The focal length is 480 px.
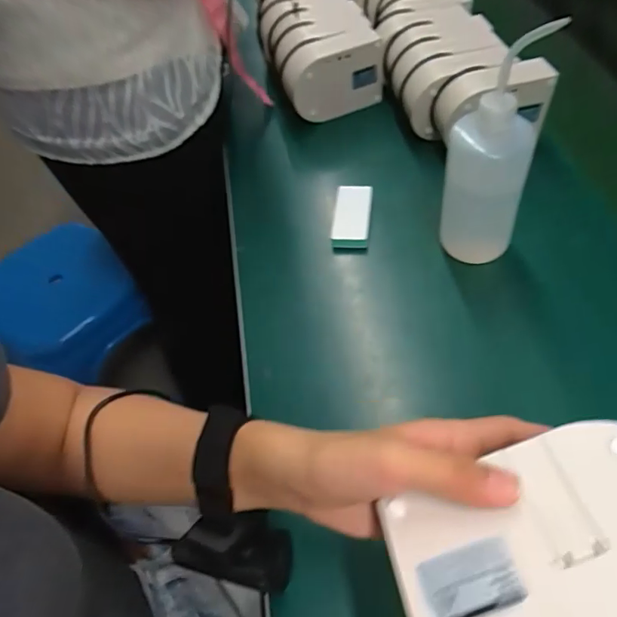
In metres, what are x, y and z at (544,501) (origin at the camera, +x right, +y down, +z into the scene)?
(0.104, 0.085, 0.198)

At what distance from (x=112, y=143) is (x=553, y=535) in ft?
2.01

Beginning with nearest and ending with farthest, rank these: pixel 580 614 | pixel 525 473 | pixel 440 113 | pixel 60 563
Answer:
1. pixel 580 614
2. pixel 525 473
3. pixel 60 563
4. pixel 440 113

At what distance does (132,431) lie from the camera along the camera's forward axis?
0.33m

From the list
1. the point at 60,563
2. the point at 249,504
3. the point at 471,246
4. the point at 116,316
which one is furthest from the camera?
the point at 116,316

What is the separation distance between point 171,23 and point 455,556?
2.010ft

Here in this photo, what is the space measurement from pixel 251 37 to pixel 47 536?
0.77 meters

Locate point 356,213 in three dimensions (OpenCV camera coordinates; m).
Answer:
(0.063, -0.113, 0.570)

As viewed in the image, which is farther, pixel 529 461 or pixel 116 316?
pixel 116 316

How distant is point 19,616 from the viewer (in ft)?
0.72

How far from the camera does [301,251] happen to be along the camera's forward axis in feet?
1.87

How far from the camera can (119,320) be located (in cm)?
94.6

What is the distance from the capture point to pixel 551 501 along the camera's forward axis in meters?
0.20

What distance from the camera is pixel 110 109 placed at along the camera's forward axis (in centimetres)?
58.6

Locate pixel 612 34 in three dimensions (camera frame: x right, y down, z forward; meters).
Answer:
(0.682, -0.607, 0.995)

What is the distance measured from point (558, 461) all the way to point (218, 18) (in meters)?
0.66

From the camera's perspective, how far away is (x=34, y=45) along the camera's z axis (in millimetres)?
541

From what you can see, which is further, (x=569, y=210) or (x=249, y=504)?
(x=569, y=210)

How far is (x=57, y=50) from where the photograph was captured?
0.54 meters

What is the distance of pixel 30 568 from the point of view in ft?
0.77

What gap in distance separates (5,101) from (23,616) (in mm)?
582

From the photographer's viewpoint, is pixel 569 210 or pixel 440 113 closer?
pixel 569 210

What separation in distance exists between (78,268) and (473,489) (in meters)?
0.95
